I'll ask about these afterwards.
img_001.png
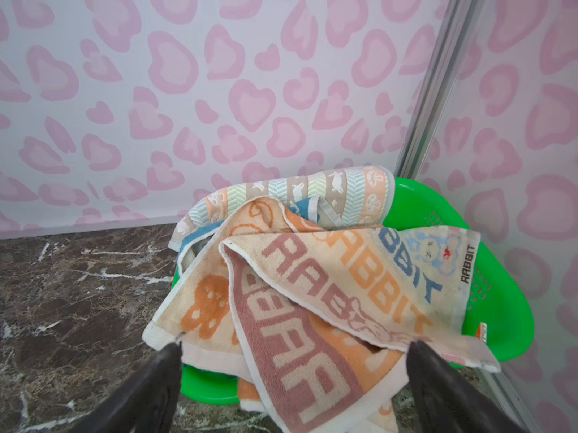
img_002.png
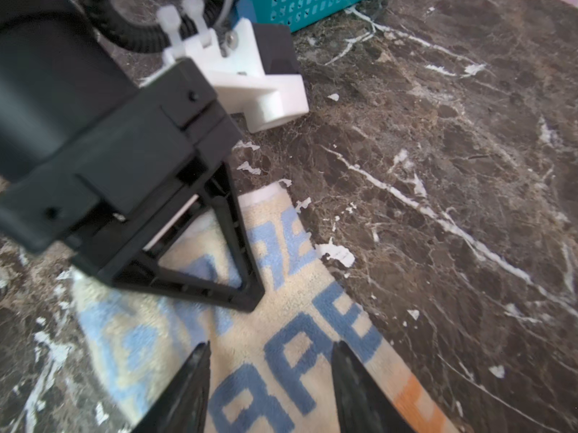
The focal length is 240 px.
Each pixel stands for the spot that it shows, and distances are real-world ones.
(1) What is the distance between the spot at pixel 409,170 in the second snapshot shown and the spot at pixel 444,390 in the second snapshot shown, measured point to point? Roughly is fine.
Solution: Roughly 146 millimetres.
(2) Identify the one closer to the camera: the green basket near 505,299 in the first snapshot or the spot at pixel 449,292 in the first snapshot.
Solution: The green basket near 505,299 in the first snapshot is closer.
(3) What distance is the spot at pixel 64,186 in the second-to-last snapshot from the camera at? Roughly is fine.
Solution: It's 439 millimetres away.
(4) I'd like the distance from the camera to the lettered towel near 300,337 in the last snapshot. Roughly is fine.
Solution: Looks like 146 millimetres.
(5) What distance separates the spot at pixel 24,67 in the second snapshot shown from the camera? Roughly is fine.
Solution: Estimated at 62 millimetres.
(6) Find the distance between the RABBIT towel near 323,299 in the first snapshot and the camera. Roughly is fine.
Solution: The depth is 259 millimetres.
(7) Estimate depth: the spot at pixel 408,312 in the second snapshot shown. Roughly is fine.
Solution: Depth: 170 millimetres.
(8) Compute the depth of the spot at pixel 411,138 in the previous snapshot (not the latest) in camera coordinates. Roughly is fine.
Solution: Depth: 447 millimetres.
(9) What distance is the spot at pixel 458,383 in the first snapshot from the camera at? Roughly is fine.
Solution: It's roughly 69 millimetres from the lens.
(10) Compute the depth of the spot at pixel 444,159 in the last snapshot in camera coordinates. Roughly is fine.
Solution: Looks like 216 millimetres.
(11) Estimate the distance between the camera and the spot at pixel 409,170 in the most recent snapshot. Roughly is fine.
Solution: The spot at pixel 409,170 in the most recent snapshot sits about 212 millimetres away.
